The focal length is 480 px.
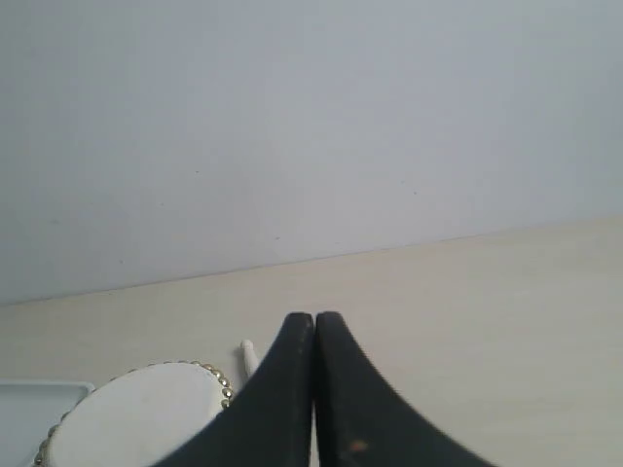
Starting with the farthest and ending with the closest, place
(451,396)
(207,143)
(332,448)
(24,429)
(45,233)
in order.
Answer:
(45,233) → (207,143) → (24,429) → (451,396) → (332,448)

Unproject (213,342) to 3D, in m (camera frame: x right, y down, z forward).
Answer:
(-0.112, 0.149, 0.561)

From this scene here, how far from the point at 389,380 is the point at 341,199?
29.7 cm

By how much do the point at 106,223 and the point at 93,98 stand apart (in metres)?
0.18

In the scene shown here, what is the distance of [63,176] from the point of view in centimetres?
69.7

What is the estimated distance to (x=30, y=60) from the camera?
24.93 inches

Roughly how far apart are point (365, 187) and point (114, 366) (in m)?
0.39

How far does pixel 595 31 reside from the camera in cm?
57.8

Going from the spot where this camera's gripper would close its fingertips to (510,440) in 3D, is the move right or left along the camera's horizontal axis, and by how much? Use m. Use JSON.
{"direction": "right", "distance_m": 0.149}

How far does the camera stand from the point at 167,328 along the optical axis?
612mm

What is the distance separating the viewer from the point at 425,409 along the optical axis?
1.336ft

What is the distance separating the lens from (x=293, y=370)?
0.09 meters

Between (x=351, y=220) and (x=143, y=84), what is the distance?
1.111 feet

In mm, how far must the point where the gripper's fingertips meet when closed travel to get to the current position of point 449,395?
342

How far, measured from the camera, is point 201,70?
0.62 m

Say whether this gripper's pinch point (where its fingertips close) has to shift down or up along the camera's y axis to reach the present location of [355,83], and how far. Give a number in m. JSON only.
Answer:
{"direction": "up", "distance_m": 0.204}

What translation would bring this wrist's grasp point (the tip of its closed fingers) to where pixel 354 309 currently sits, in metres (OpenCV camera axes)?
(0.052, 0.079, 0.452)

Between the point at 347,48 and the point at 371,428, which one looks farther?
the point at 347,48

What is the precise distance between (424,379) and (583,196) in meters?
0.39

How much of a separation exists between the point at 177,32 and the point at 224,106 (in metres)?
0.10

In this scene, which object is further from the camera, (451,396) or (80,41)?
(80,41)

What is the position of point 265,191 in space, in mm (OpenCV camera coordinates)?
(-64, -34, 686)

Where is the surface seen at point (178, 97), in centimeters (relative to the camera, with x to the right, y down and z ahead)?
(-17.5, -15.6, 64.1)

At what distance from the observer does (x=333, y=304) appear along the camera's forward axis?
0.59 m

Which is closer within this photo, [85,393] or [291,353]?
[291,353]

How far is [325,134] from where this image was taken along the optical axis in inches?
25.52

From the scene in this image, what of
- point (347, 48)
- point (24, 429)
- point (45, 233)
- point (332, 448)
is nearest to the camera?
point (332, 448)
